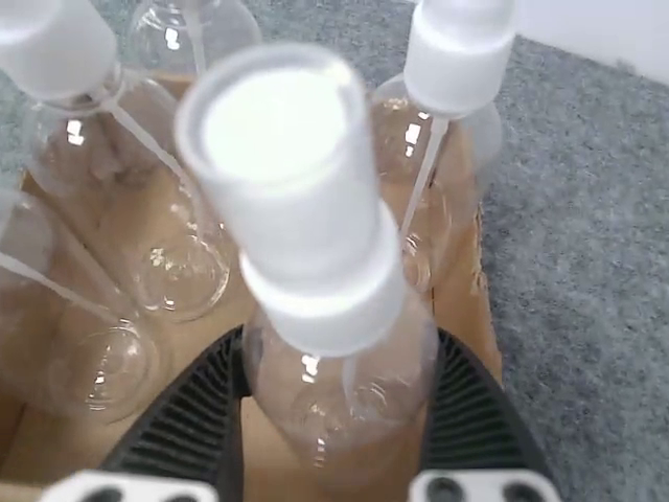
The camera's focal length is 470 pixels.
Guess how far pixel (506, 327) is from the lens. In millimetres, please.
around 201 mm
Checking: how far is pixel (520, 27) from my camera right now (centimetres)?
around 29.0 cm
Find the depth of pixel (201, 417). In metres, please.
around 0.096 m
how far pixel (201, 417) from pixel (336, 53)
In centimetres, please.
around 23.7 cm
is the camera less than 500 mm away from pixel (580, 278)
yes
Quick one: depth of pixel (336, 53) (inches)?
around 11.0 in
